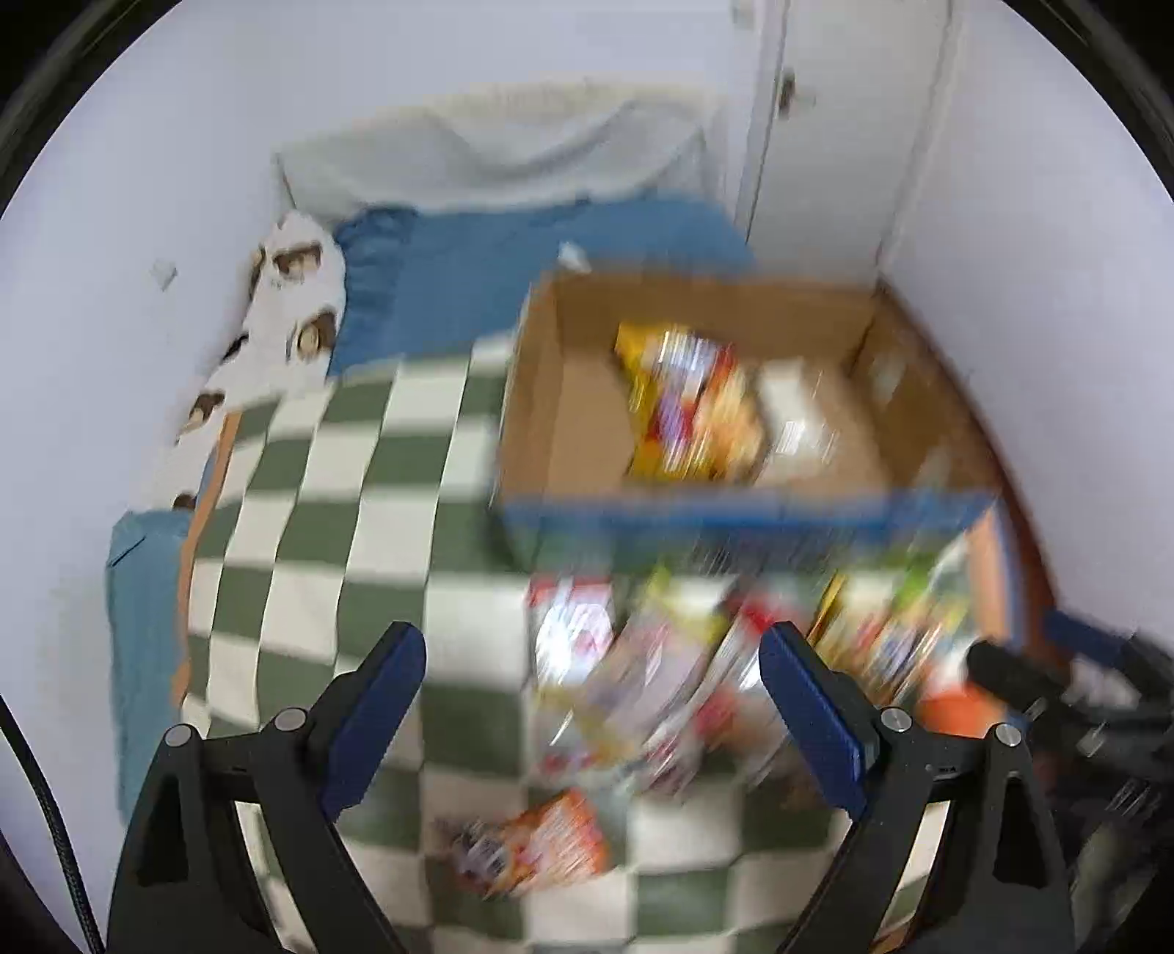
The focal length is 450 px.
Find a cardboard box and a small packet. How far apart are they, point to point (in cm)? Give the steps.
Cardboard box: pixel (548, 508), depth ~ 21.5 cm
Small packet: pixel (690, 402), depth ~ 34.4 cm
Offset across the image ~ 12.6 cm
Depth offset = 34.4 - 21.5 = 12.9 cm
Total distance = sqrt(offset across the image**2 + depth offset**2) = sqrt(12.6**2 + 12.9**2) = 18.0 cm
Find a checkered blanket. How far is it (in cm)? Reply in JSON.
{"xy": [348, 521], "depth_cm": 33.6}
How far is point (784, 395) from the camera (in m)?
0.36
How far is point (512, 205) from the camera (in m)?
1.24
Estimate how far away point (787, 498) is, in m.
0.33
